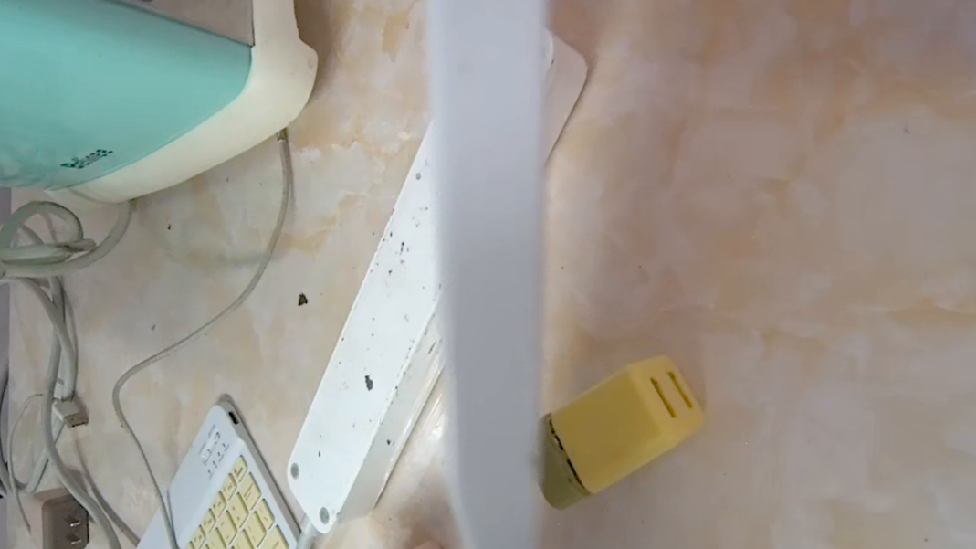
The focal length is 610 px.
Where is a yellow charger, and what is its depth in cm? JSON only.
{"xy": [619, 428], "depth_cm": 19.1}
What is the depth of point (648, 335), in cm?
22.1
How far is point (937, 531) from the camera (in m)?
0.174
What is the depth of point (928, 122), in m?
0.172
